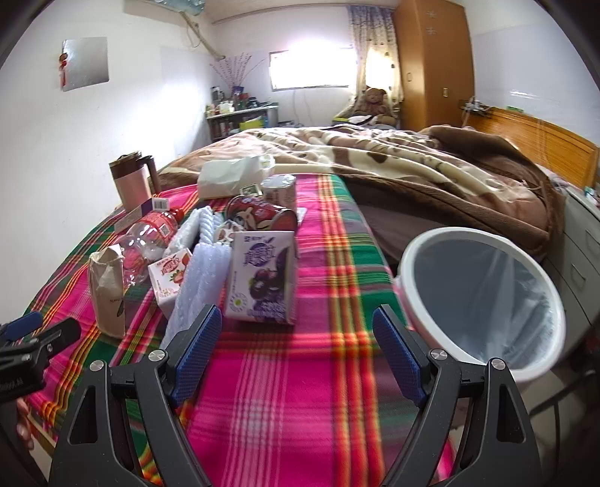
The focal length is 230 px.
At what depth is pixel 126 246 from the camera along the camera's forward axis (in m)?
0.230

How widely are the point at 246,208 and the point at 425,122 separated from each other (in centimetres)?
202.4

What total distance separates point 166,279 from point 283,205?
17.0cm

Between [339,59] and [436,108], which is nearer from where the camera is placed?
[436,108]

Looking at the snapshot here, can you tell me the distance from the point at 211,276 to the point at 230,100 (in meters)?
2.827

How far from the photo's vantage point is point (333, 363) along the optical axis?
15.1 cm

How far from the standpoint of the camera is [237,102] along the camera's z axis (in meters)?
2.212

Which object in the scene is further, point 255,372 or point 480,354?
point 480,354

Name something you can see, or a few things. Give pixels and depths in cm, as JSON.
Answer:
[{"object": "brown blanket", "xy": [413, 165], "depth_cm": 61.1}, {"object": "purple grape drink carton", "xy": [263, 277], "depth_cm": 16.8}, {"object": "red can", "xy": [263, 217], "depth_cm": 24.8}, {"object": "white bin", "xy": [409, 285], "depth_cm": 20.3}]

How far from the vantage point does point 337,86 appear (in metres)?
2.118

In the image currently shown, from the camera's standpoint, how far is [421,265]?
26.0 cm

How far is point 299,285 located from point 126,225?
308 millimetres

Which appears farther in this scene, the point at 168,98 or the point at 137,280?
the point at 168,98

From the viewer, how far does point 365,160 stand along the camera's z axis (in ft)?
2.320

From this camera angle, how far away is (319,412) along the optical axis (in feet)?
0.397

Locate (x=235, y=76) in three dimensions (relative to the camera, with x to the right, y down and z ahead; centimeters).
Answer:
(-69.6, -203.5, 211.0)

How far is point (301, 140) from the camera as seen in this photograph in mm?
1190

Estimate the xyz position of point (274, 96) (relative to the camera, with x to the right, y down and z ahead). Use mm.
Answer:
(-228, -1771, 2262)
